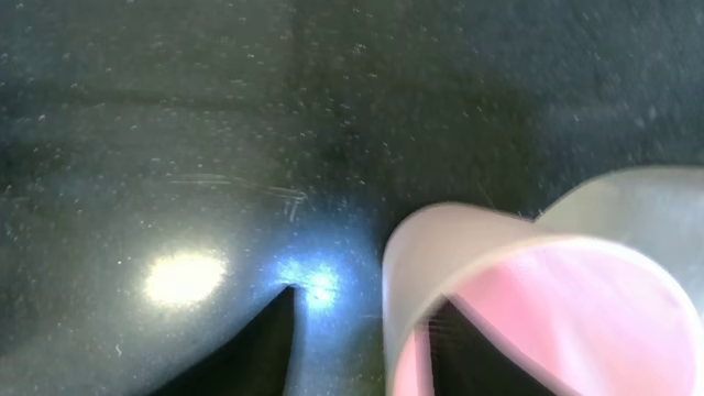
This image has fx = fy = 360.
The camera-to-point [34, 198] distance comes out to 15 centimeters.
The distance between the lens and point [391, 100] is 17 centimeters.
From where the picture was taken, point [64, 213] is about 15 centimeters away.
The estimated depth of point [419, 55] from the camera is 17 centimeters.
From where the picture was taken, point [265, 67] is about 16 centimeters away.
